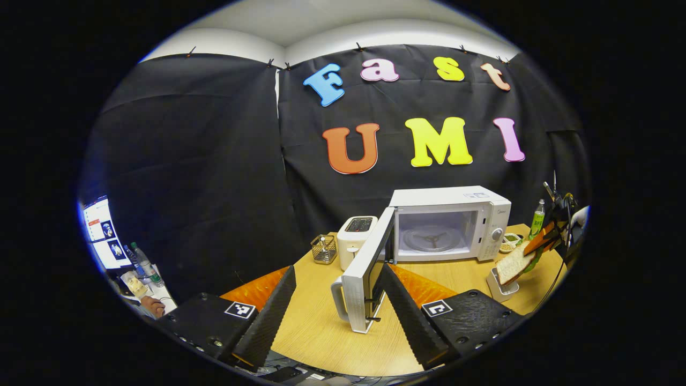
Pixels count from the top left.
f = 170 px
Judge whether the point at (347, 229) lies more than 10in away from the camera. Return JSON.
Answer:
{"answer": true}
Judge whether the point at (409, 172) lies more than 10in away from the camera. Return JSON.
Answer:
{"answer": true}
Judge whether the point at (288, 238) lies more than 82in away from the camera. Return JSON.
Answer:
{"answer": false}
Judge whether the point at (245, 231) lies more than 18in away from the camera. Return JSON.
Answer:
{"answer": true}
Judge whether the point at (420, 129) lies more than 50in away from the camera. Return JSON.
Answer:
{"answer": false}
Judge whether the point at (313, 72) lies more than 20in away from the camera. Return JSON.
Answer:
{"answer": true}
